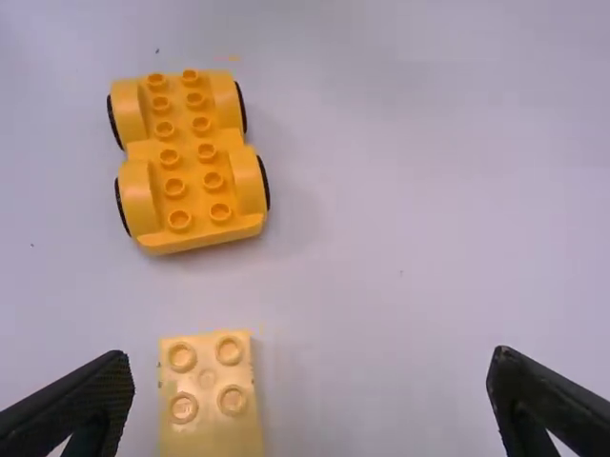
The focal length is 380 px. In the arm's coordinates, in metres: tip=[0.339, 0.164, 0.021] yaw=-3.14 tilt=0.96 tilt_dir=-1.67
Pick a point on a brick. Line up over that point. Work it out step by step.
Brick: at (208, 399)
Going straight down, the gripper lands at: (287, 393)
Gap right in the picture ~ -0.028 m
Gap up in the picture ~ -0.004 m
Picture right, in the arm's axes = (cos(yaw), sin(yaw)) = (cos(-3.14), sin(-3.14)) = (-1.000, -0.002)
Picture up, in the arm's axes = (-sin(yaw), cos(yaw)) = (0.002, -1.000)
Move = gap right * picture right + gap up * picture up = -0.028 * (-1.000, -0.002) + (-0.004) * (0.002, -1.000) = (0.028, 0.004) m
Target = tip + move = (0.339, 0.164) + (0.028, 0.004) = (0.367, 0.168) m
Distance to move = sqrt(0.028**2 + 0.004**2) = 0.028 m
Lined up before moving (within 0.02 m)? 0.028 >= 0.02, so no
